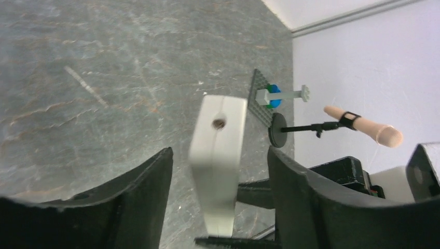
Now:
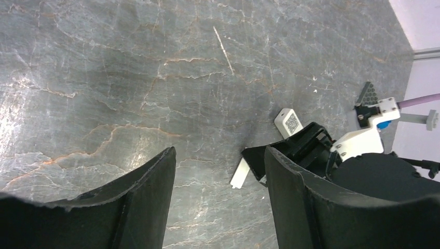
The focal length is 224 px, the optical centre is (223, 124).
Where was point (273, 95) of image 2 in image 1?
[159, 112]
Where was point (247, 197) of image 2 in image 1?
hidden
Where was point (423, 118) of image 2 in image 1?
[298, 93]
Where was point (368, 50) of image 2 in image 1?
[247, 41]
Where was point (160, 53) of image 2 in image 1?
[0, 113]
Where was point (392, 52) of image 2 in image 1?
[271, 37]
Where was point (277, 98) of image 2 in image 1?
[166, 113]
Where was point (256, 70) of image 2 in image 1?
[133, 94]
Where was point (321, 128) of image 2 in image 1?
moved
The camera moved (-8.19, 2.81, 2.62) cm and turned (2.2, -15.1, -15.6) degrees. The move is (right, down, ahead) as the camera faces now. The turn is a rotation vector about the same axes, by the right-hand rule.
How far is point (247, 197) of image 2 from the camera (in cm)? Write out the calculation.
Match in image 1: hidden, so can't triangulate
Depth ≈ 36.9 cm
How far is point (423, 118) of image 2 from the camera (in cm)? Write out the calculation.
Match in image 1: (298, 93)
Lens distortion: small
Corrected for the turn = (298, 93) rotated by (-2.2, 15.1, 15.6) degrees = (376, 131)
Disparity in x = 376 - 423 = -47 px
Pixels from centre = 376 - 223 = 153 px
Depth = (focal length · move right - pixels from centre · move ahead) / disparity = (224 · (-8.19) - 153 · 2.62) / (-47) = (-1834.56 - 400.86) / (-47) = -2235.42 / (-47) = 47.6 cm
